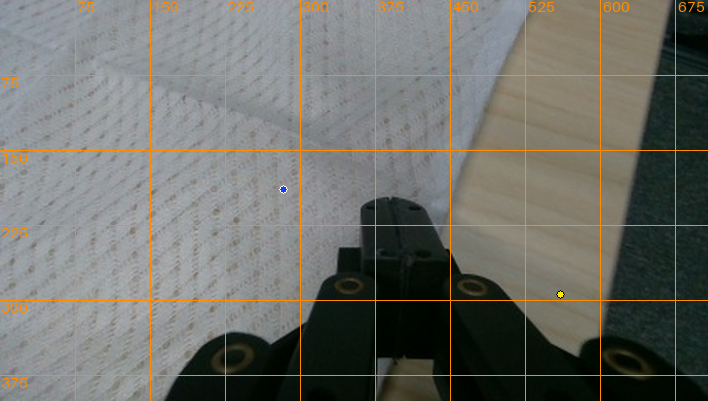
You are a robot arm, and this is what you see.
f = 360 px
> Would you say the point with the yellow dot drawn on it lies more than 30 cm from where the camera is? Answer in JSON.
{"value": false}
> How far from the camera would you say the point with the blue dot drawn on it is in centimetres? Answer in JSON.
{"value_cm": 15.2}
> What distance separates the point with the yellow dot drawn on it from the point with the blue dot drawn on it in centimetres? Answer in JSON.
{"value_cm": 11.4}
